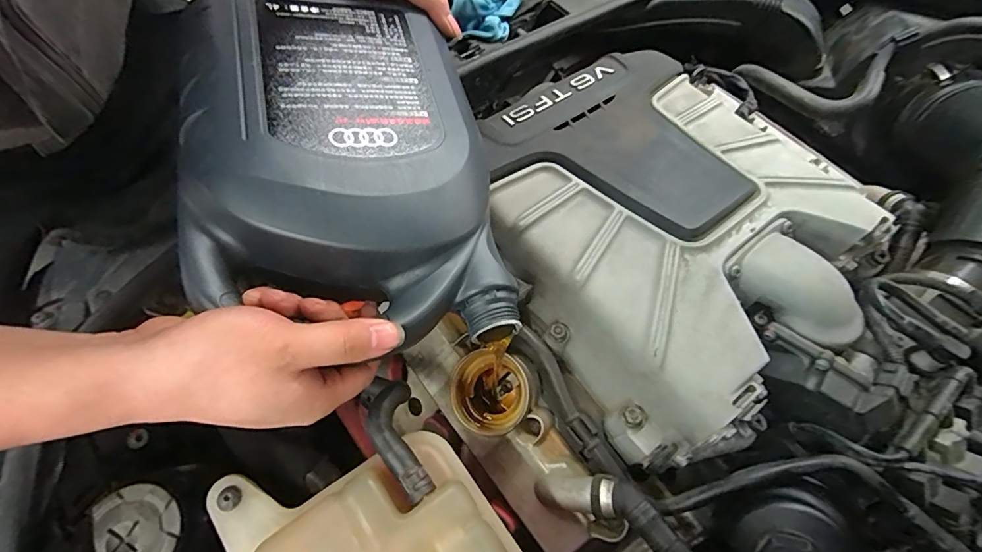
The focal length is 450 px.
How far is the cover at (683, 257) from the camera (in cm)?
44.6
